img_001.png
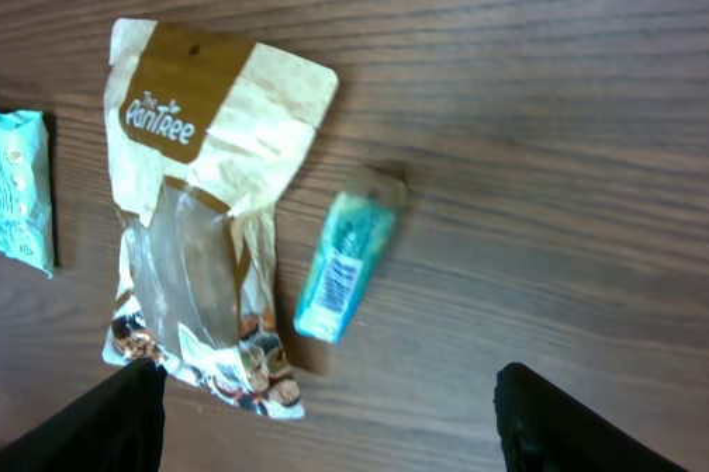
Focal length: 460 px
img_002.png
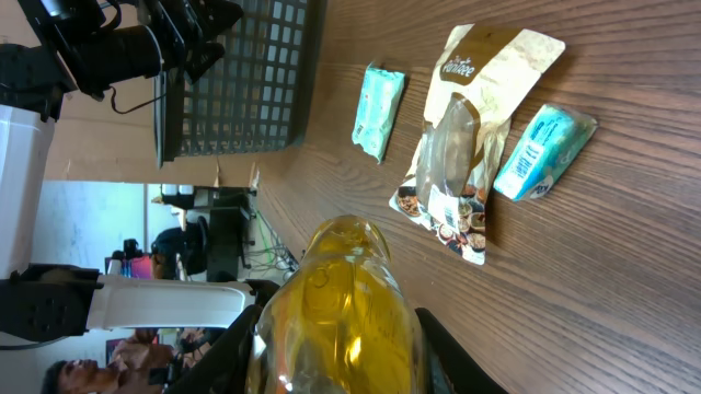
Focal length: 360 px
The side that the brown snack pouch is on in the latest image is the right.
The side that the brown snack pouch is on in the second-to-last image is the left.
